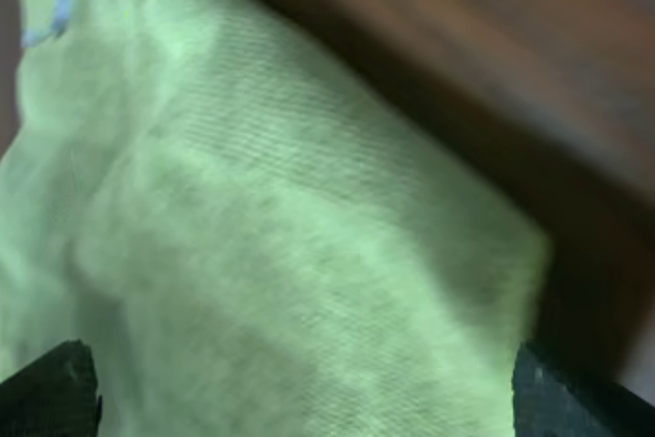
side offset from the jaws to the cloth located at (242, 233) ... Left 1.7 centimeters.
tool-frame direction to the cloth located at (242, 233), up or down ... Down.
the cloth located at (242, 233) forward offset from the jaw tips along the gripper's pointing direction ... 8.5 centimeters.
